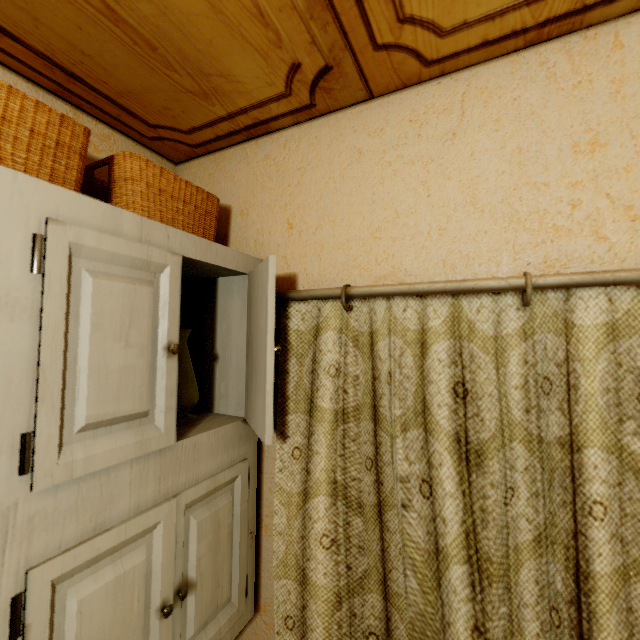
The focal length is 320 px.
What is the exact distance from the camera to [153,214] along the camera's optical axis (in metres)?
0.82

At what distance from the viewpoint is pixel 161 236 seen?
0.72 m

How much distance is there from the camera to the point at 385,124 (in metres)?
0.93

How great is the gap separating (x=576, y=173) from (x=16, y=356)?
3.73 ft

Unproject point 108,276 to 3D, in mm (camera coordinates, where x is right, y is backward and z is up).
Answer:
(-407, -616, 84)

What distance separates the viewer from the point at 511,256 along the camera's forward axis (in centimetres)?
77

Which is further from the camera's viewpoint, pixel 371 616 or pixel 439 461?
pixel 371 616

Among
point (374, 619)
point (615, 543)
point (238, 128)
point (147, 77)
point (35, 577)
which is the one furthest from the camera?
point (238, 128)

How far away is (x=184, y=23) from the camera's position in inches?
28.5

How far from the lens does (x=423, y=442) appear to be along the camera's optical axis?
0.72 m

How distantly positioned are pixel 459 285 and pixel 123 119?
1168mm

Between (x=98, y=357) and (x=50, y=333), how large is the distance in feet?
0.28

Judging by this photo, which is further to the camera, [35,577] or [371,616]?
[371,616]

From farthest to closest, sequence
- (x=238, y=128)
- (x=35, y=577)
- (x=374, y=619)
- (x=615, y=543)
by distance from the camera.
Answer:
1. (x=238, y=128)
2. (x=374, y=619)
3. (x=615, y=543)
4. (x=35, y=577)

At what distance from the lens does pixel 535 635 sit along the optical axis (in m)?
0.67

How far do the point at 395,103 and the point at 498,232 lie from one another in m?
0.48

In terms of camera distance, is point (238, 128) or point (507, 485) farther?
point (238, 128)

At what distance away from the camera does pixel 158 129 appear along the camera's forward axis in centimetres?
110

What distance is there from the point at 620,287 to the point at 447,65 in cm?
68

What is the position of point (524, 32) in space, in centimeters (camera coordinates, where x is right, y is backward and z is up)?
(47, -74, 66)

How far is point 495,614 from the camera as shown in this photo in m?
0.62

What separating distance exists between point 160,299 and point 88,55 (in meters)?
0.67

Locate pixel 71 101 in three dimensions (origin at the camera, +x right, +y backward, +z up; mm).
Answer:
(-755, -972, 663)
